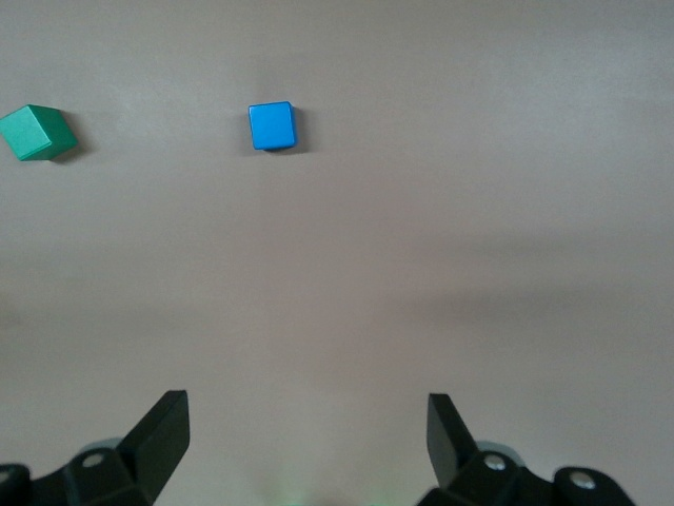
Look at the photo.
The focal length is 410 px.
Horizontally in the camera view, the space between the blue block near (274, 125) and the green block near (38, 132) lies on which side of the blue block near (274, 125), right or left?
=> Left.
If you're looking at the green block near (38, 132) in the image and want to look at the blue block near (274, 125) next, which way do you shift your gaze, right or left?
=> Right.
